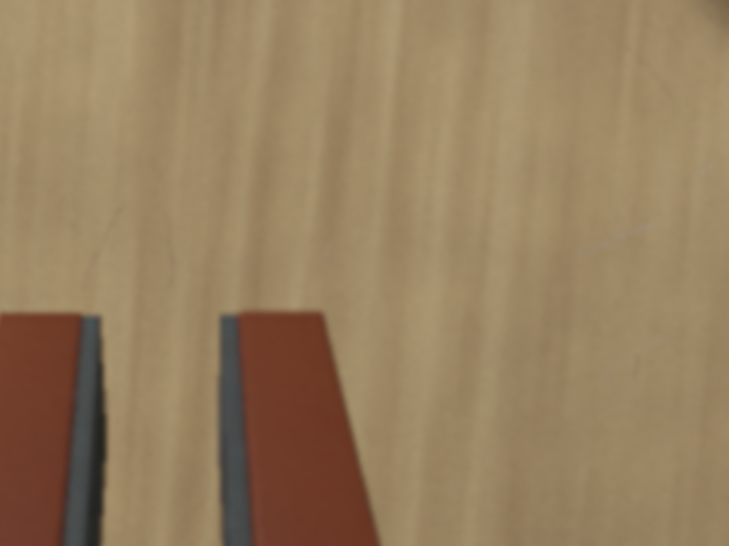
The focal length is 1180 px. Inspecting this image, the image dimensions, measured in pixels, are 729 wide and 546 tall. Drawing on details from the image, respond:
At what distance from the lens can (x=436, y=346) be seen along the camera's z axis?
167 millimetres

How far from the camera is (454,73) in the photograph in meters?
0.162

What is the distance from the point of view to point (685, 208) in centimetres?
16.9

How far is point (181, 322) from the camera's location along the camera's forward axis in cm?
16.1

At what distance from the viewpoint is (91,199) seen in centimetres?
15.7

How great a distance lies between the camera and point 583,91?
0.541 feet

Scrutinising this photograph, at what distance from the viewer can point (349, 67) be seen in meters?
0.160
